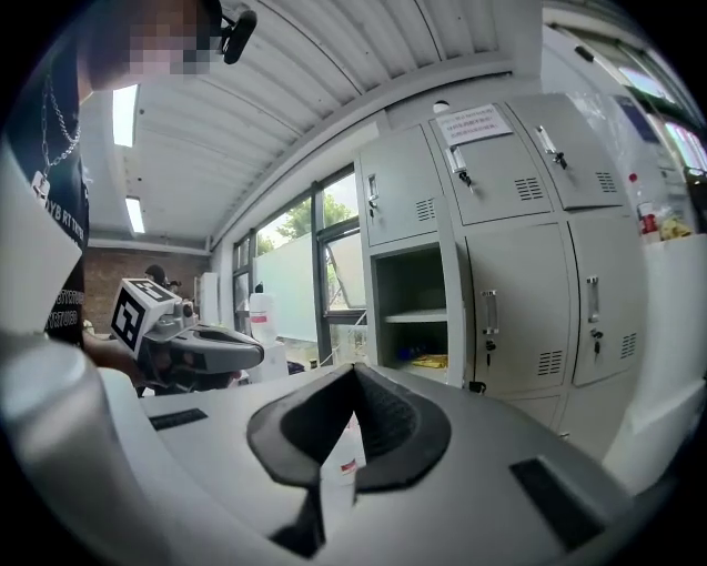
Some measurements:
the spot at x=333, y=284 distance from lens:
1.8 metres
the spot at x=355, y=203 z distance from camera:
1.5 metres
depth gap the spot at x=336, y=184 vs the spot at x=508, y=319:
1.4 metres
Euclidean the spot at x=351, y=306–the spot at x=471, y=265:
1.4 metres
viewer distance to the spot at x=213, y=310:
2.7 metres
